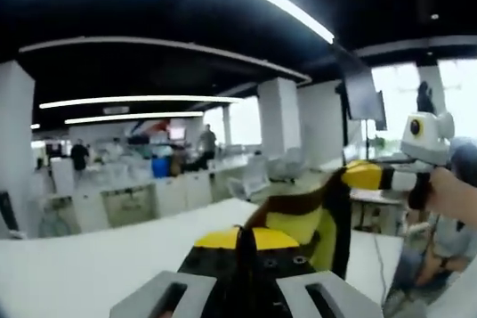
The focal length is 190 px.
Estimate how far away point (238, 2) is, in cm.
200.6
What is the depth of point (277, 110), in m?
4.46
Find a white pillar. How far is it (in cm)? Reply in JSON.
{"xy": [277, 93], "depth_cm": 440.7}
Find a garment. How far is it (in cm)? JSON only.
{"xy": [207, 138], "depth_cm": 516.4}
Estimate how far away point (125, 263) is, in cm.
56.7
